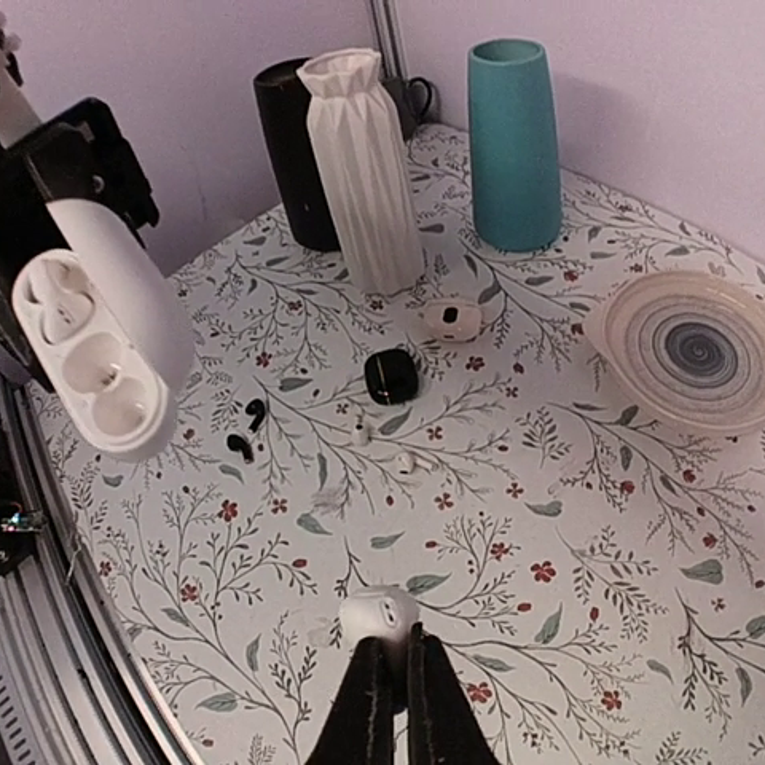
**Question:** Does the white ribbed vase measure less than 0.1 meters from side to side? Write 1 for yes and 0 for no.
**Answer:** 1

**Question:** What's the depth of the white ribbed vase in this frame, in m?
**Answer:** The white ribbed vase sits about 0.40 meters away.

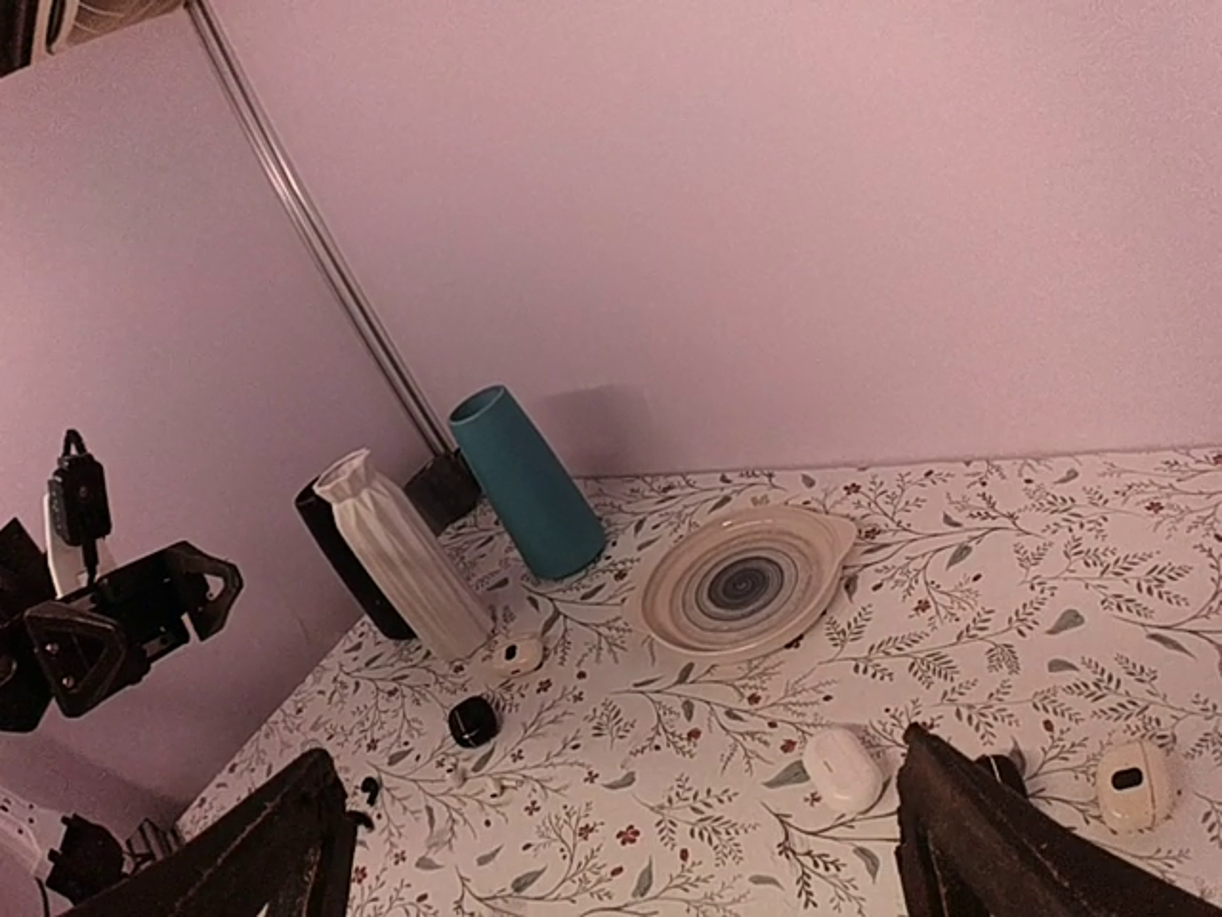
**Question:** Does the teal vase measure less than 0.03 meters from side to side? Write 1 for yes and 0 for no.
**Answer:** 0

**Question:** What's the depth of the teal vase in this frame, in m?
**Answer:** The teal vase sits about 0.69 meters away.

